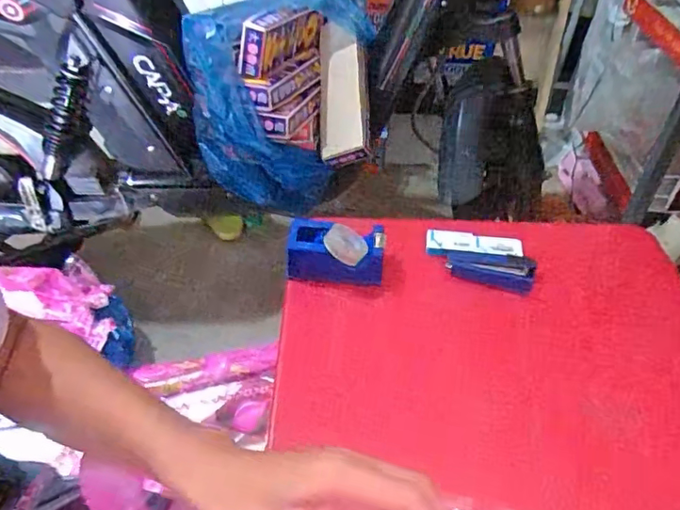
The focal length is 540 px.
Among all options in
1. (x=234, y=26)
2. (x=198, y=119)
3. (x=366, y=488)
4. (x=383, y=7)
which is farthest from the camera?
(x=383, y=7)

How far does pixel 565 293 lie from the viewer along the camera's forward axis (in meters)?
0.56

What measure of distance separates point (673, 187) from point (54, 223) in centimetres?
130.7

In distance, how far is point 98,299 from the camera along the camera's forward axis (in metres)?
0.98

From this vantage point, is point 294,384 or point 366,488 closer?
point 366,488

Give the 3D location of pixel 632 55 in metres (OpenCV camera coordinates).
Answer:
(0.679, -0.465, 1.244)

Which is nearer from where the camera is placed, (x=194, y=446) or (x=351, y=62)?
(x=194, y=446)

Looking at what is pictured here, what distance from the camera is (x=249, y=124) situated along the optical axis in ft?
2.99

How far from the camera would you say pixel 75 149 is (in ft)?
3.29

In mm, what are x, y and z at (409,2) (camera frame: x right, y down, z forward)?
(137, -501, 1060)

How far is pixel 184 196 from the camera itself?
1045mm

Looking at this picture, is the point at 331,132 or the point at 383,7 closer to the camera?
the point at 331,132

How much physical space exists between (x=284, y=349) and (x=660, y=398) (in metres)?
0.37

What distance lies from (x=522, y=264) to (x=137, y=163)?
29.66 inches

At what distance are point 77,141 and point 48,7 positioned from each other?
237 mm

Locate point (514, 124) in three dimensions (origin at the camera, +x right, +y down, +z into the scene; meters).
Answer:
(0.361, -0.269, 1.106)

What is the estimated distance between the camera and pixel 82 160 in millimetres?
1013

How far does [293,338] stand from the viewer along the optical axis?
22.71 inches

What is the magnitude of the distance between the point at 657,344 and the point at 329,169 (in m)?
0.60

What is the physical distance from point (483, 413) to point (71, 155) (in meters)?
0.87

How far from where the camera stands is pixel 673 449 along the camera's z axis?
487 millimetres

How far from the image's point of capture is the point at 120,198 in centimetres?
105.9

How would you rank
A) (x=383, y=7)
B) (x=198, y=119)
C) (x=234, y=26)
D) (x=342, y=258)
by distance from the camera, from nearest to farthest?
(x=342, y=258) < (x=234, y=26) < (x=198, y=119) < (x=383, y=7)
